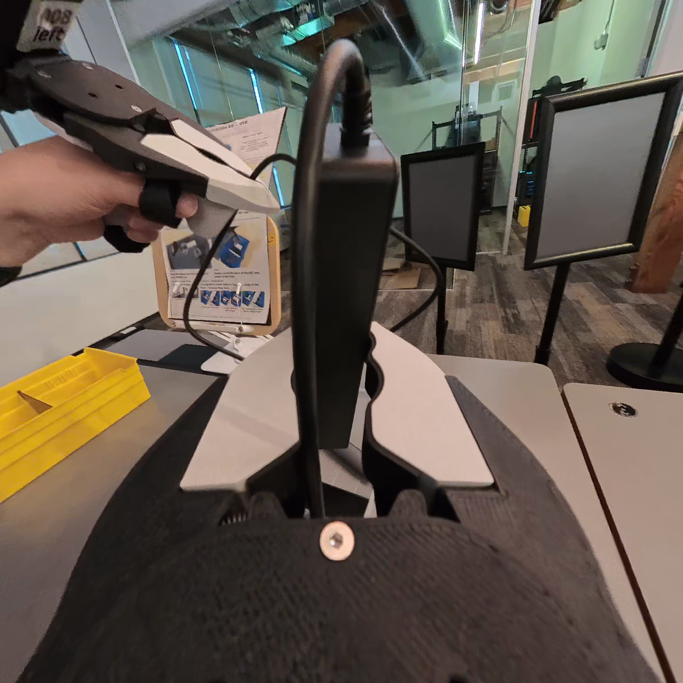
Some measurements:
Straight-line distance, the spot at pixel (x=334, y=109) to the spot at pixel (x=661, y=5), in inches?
111.0 inches
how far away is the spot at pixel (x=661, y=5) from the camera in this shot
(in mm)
2390 millimetres
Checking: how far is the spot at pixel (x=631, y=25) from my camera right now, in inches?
108.2 inches
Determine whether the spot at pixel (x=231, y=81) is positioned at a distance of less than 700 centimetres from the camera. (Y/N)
Y
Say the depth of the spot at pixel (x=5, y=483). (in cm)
45.9 centimetres
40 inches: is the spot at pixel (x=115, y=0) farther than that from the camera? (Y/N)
Y
